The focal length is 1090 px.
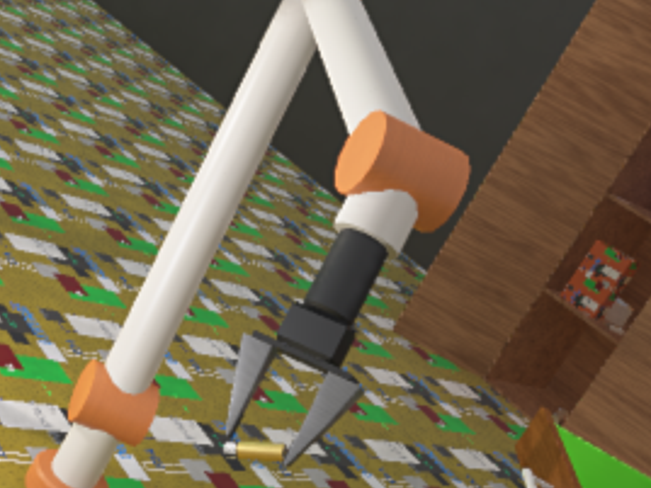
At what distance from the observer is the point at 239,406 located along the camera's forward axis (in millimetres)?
911

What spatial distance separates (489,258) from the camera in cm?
274.5

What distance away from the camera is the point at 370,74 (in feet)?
3.413

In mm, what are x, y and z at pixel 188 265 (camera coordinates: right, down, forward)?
(-161, 26, 1278)

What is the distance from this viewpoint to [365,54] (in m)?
1.072

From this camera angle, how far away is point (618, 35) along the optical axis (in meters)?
2.603

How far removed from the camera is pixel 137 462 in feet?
5.006

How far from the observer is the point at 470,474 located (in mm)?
2196

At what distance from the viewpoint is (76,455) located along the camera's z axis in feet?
4.277

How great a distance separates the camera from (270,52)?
1.265 m
